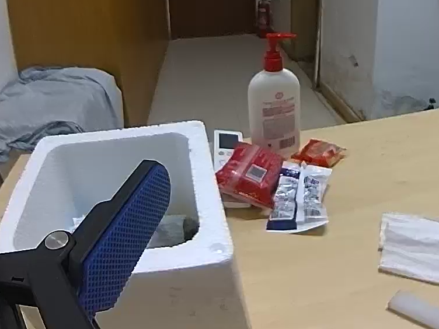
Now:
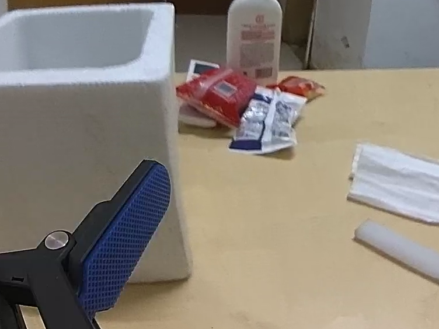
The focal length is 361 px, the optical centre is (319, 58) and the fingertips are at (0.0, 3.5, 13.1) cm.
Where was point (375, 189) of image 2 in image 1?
[402, 259]
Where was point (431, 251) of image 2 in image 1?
out of view
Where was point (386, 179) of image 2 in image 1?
[411, 249]
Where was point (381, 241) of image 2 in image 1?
[411, 310]
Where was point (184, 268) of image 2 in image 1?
out of view
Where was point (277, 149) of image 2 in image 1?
[311, 228]
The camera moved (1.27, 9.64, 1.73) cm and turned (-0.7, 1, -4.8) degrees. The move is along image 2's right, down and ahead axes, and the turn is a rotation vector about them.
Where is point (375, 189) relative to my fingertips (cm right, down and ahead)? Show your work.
Match in image 1: (402, 259)
Lens distortion: too large to triangulate
Estimated depth ≈ 33.5 cm
Right of the camera ≈ 5.5 cm
Down from the camera ≈ 12.8 cm
From the fingertips = (right, down, depth) - fingertips = (5.5, 12.8, 33.5) - (0.0, 3.5, 13.1) = (5.5, 9.3, 20.4) cm
Between the fingers? no
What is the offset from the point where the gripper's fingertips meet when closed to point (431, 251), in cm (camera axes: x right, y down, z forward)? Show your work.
Match in image 1: out of view, so can't triangulate
Estimated depth ≈ 25.2 cm
Right of the camera ≈ 9.1 cm
Down from the camera ≈ 15.7 cm
From the fingertips = (right, down, depth) - fingertips = (9.1, 15.7, 25.2) - (0.0, 3.5, 13.1) = (9.1, 12.2, 12.1) cm
Between the fingers? no
